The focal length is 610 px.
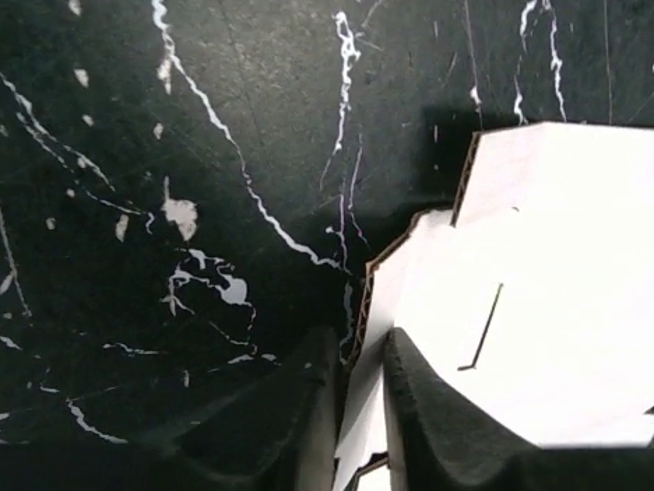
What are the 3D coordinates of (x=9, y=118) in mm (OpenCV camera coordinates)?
(-49, -20, 97)

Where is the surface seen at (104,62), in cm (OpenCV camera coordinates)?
(-3.5, -2.9, 9.9)

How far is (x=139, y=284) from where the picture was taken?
0.396 ft

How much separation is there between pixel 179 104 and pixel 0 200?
3.3 centimetres

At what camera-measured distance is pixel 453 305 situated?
163 millimetres

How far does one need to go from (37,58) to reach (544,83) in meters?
0.108

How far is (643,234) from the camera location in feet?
0.619

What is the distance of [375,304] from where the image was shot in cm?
14.7

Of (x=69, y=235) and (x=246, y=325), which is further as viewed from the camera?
(x=246, y=325)

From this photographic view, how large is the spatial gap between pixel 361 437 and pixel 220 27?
4.54 inches

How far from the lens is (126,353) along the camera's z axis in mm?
127

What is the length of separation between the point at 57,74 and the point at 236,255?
4.8 cm

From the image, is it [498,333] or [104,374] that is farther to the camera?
[498,333]

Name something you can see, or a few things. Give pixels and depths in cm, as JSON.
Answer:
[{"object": "paper box", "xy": [625, 267], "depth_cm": 19.3}]

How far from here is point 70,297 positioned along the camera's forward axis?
116 millimetres

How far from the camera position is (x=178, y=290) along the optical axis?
12.5 centimetres

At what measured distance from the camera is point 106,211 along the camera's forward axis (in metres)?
0.111

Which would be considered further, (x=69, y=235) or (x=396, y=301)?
(x=396, y=301)
